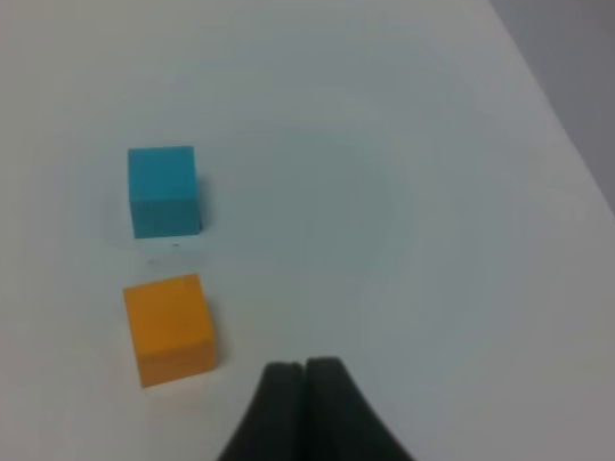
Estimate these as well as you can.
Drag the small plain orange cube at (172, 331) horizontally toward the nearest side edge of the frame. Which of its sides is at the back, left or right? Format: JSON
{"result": "right"}

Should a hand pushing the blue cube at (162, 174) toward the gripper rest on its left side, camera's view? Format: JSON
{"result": "yes"}

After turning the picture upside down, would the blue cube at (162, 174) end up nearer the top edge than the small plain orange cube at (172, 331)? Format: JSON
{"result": "no"}

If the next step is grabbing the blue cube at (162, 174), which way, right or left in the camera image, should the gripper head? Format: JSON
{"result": "left"}

